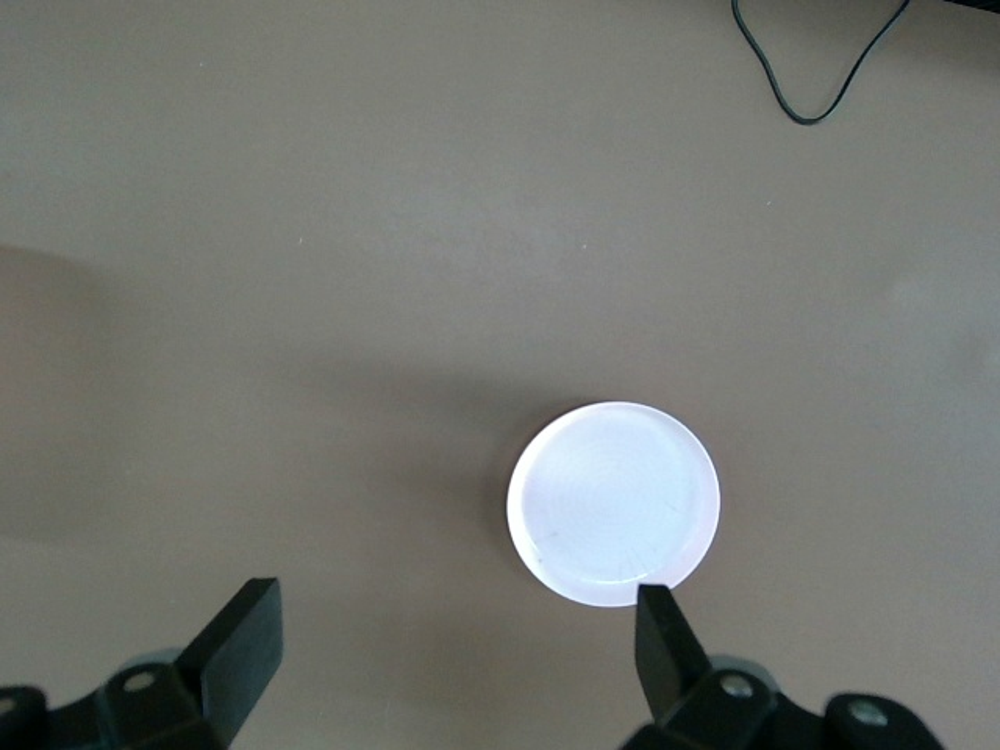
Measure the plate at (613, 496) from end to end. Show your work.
Real span ≈ 18.5 cm
Endpoints: (508, 503), (719, 503)
Span in the image = 719 − 508 = 211 px
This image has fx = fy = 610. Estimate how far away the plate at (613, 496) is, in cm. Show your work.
Depth = focal length × real span / span in the image = 610 × 18.5 / 211 = 53.5 cm
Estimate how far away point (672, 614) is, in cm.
13.0
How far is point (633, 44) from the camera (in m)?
0.494
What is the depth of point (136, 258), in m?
0.513
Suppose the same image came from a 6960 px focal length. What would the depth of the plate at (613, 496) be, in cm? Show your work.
Depth = focal length × real span / span in the image = 6960 × 18.5 / 211 = 610.2 cm
